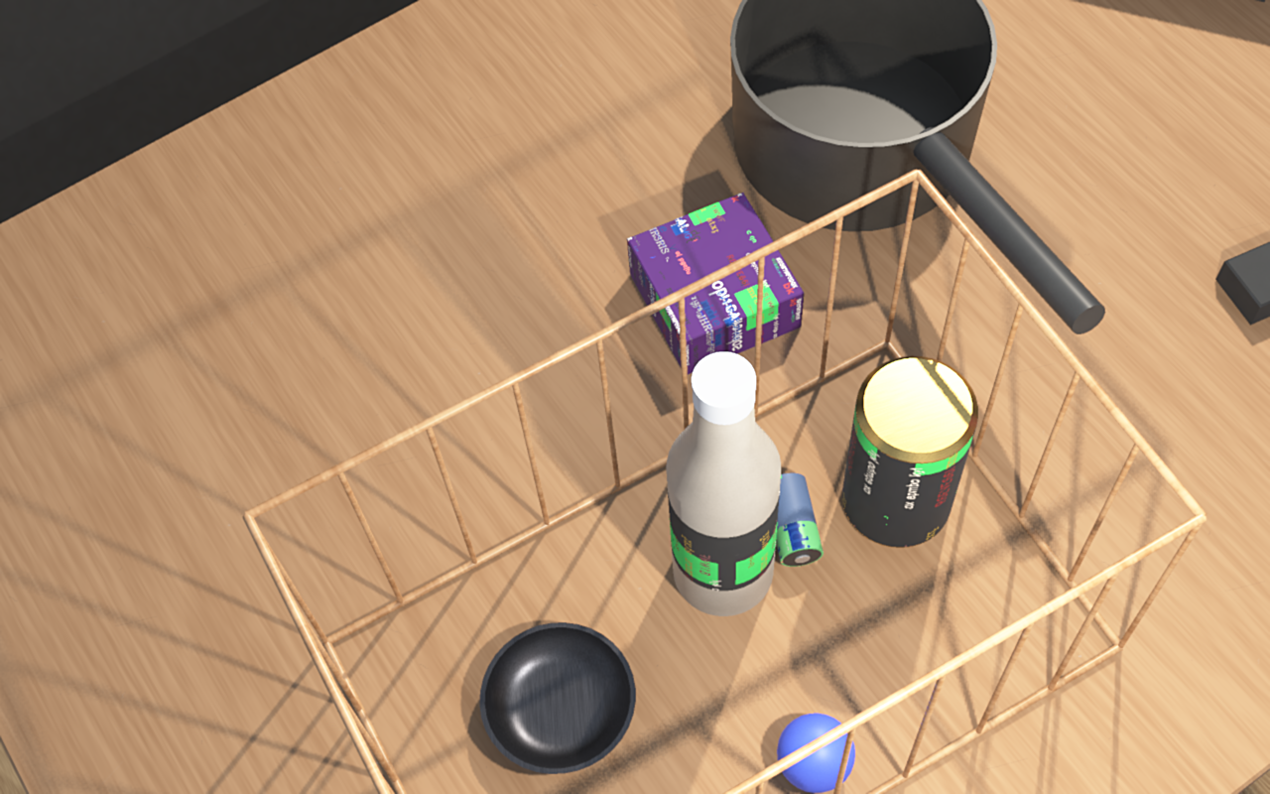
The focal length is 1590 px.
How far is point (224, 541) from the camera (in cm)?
97.8
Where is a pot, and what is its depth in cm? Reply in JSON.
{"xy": [878, 98], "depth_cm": 111.4}
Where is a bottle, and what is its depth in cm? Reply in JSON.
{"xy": [723, 493], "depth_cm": 80.6}
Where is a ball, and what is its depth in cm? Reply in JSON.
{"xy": [821, 762], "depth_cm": 85.4}
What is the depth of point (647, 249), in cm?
101.5
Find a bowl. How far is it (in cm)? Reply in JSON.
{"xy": [558, 698], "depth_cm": 91.6}
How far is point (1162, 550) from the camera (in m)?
0.946
